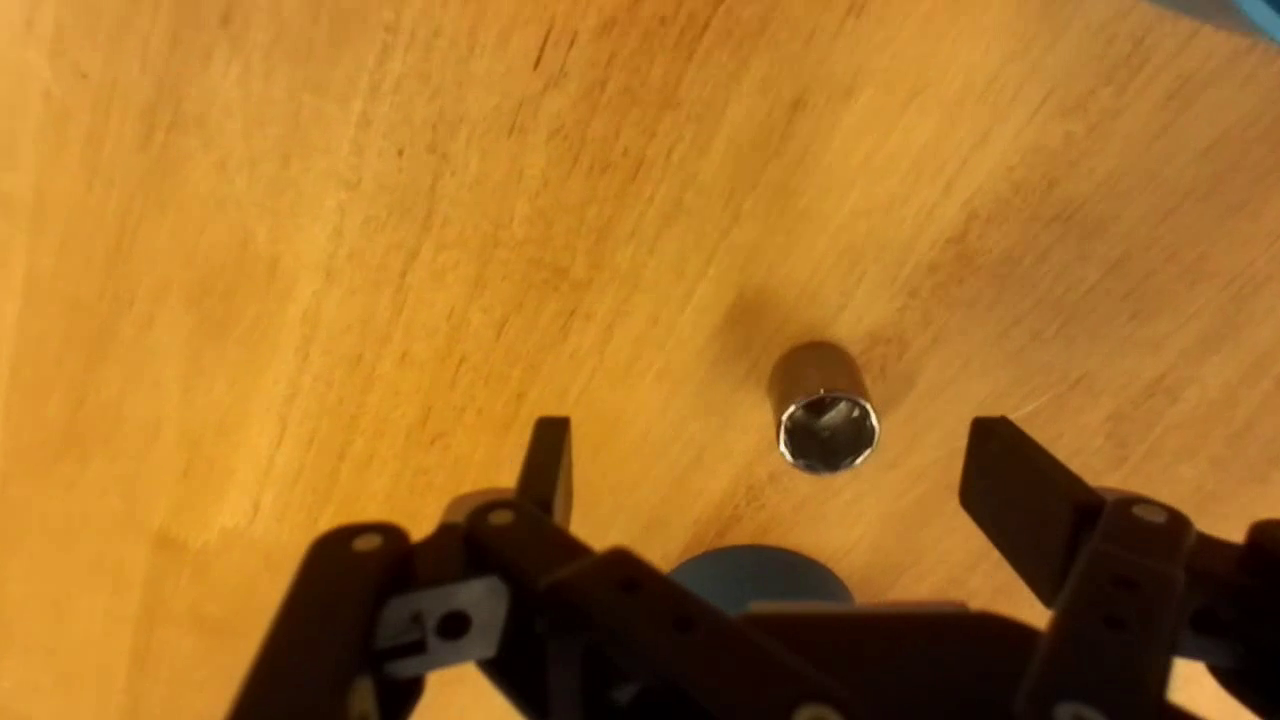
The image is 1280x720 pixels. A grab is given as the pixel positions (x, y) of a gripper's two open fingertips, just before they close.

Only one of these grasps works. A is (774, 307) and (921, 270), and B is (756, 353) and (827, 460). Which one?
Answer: B

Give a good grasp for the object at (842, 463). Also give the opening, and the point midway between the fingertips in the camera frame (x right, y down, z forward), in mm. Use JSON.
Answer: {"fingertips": [[735, 414], [904, 375]], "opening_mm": 49, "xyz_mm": [52, 9, 215]}

